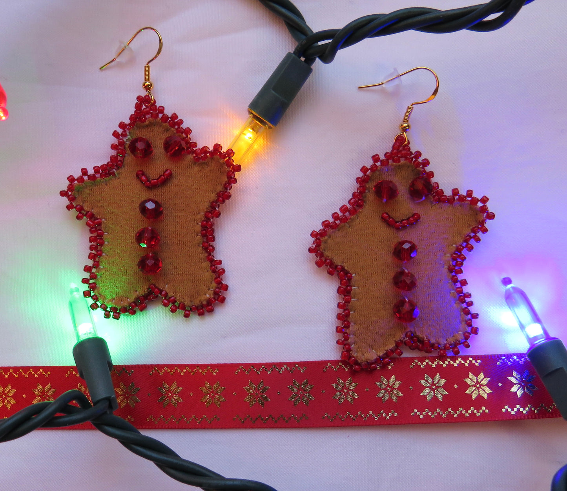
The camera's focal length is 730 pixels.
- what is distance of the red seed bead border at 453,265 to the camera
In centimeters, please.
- Roughly 21.7 centimeters.
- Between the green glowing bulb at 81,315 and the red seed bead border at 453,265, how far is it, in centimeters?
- Roughly 11.0 centimeters.
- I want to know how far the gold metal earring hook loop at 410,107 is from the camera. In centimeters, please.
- Roughly 22.3 centimeters.
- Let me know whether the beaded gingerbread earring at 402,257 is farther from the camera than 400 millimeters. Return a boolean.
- False
